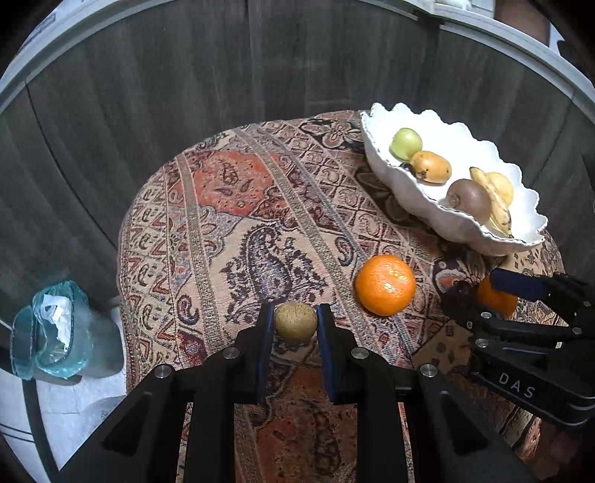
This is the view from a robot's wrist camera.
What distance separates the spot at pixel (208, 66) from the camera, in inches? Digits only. 10
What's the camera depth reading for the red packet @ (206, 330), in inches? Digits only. no red packet in this image
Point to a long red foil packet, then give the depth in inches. long red foil packet not visible
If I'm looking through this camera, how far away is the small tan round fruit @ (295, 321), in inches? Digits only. 4
